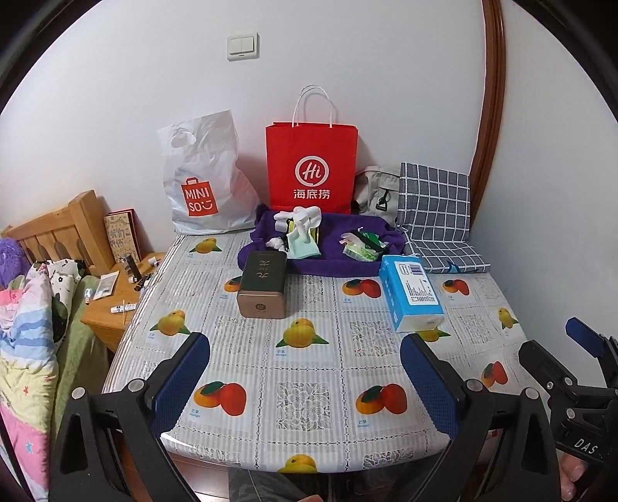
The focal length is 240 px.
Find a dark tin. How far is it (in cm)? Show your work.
Position in the image: (263, 284)
Opposite edges: (240, 283), (284, 284)
Span in pixels = sqrt((284 - 240)^2 + (284 - 283)^2) = 44 px
Physical span: about 7.8 cm
Depth = focal length * physical span / span in pixels = 240 * 7.8 / 44 = 42.5 cm
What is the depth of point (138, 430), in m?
0.04
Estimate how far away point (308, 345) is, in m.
0.39
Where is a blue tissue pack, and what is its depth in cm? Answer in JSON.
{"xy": [411, 295], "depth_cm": 39.7}
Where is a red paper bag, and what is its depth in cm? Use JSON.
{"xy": [311, 170], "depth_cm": 57.2}
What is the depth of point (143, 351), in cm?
34.3
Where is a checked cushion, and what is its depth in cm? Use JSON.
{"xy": [437, 216], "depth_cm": 59.3}
